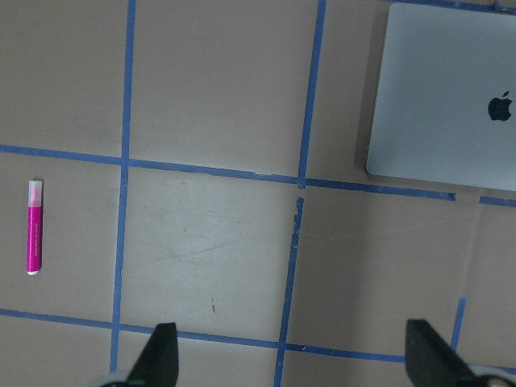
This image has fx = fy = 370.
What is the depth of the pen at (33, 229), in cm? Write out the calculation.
Actual size: about 13.2 cm
Edge pixels: (33, 274), (35, 181)
Apparent size = sqrt((35 - 33)^2 + (274 - 181)^2) = 93 px
Distance from the camera = focal length * actual size / apparent size = 370 * 13.2 / 93 = 52.5 cm
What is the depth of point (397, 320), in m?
0.526
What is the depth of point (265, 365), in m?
0.543
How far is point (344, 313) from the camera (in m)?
0.528
